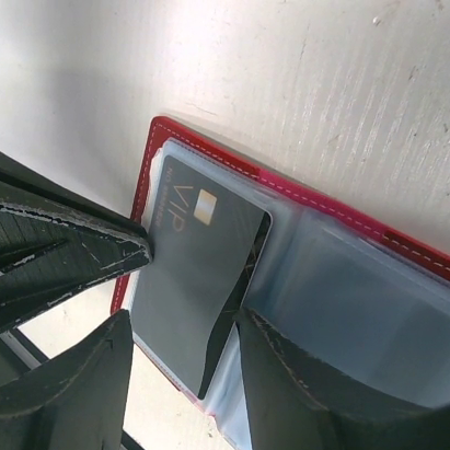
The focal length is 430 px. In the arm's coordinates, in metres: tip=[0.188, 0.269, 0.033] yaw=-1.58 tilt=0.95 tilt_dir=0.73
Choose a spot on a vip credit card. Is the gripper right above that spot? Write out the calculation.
Vip credit card: at (207, 234)
Spot straight below the gripper: (215, 307)
Gap right in the image ≈ -0.004 m
Gap up in the image ≈ 0.027 m
Image right, in the arm's axes = (cos(yaw), sin(yaw)) = (cos(-1.58), sin(-1.58)) = (-0.009, -1.000)
Image up, in the arm's axes = (-sin(yaw), cos(yaw)) = (1.000, -0.009)
Move = gap right × image right + gap up × image up = -0.004 × (-0.009, -1.000) + 0.027 × (1.000, -0.009) = (0.027, 0.004) m
Target = tip + move = (0.188, 0.269) + (0.027, 0.004) = (0.215, 0.273) m
Length of the move = √(0.027² + 0.004²) = 0.027 m
Lined up (within 0.02 m)? 0.027 ≥ 0.02, so no
